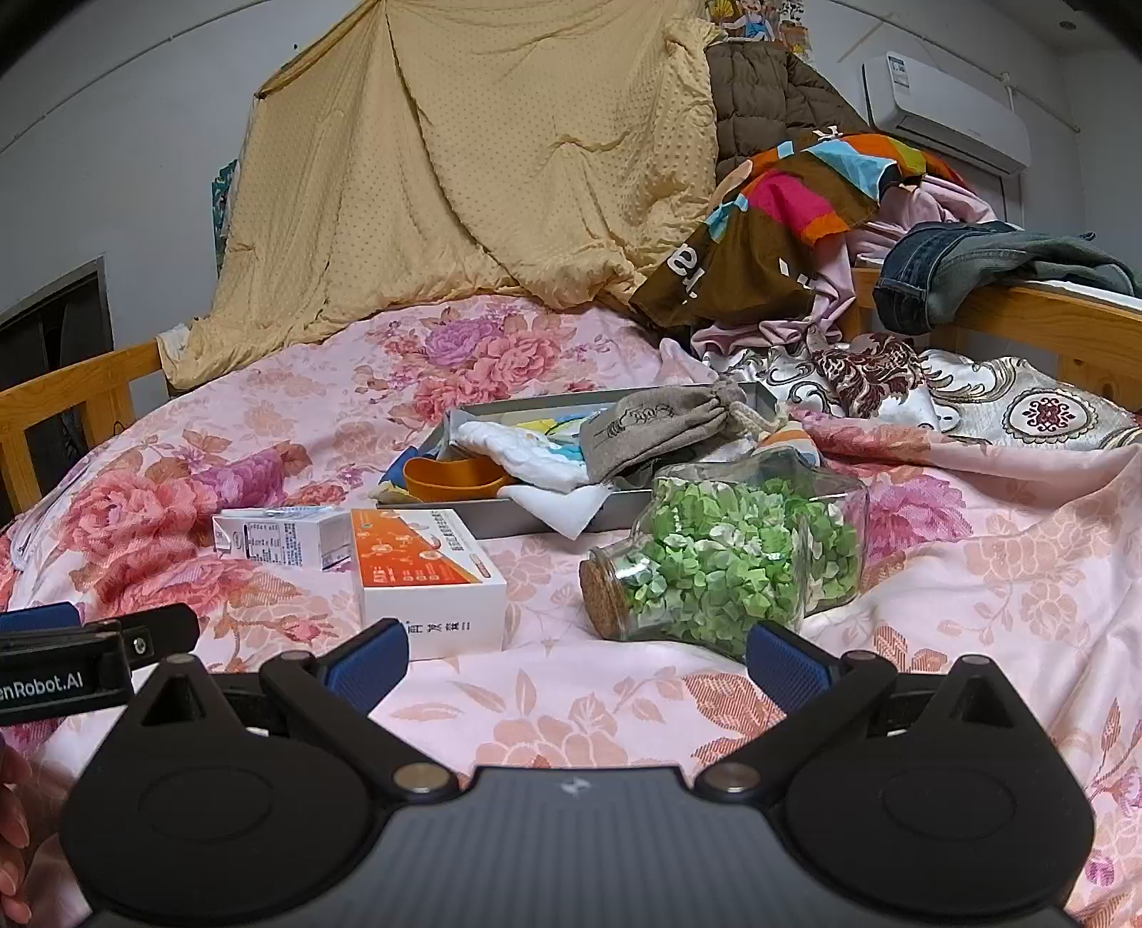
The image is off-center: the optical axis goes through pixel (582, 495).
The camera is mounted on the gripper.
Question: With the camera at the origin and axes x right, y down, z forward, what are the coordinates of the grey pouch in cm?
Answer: 5.3, -5.4, 39.6

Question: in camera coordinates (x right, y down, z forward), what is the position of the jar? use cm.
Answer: 8.4, 2.8, 27.9

